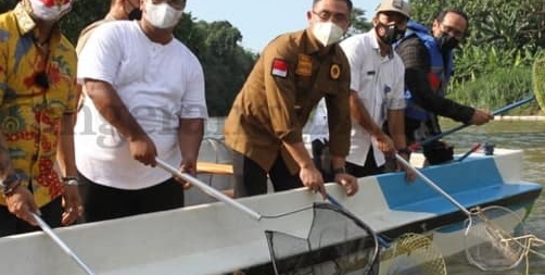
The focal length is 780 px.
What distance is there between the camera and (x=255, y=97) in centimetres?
459

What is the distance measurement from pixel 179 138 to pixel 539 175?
8492 mm

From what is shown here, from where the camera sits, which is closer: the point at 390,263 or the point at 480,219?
the point at 390,263

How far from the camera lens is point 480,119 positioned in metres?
6.09

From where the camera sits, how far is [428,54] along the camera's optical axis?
6023 millimetres

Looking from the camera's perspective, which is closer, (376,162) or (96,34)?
(96,34)

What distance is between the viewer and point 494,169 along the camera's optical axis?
21.4ft

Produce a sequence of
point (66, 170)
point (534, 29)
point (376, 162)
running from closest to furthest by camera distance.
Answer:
point (66, 170)
point (376, 162)
point (534, 29)

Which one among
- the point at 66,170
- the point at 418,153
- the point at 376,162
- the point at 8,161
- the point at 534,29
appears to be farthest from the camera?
the point at 534,29

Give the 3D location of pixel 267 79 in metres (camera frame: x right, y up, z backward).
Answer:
(-0.03, 0.32, -4.40)

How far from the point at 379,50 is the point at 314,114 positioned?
2.30 ft

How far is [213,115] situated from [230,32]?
2125 cm

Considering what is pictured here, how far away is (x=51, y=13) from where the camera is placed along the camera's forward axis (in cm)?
319

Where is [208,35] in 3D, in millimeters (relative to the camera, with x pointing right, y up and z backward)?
(-4887, 7858, -59979)

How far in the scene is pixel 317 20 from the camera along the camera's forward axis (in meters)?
4.54

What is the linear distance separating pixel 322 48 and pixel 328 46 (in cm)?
3

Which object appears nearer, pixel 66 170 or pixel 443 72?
pixel 66 170

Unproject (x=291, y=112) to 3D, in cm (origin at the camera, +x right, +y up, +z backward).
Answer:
(10, 14, -436)

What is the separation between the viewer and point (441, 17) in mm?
6384

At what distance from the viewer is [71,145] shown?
3.51 m

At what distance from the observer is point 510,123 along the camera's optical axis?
24355 mm

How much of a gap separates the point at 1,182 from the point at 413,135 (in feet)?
13.0

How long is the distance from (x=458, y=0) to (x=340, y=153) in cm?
3210
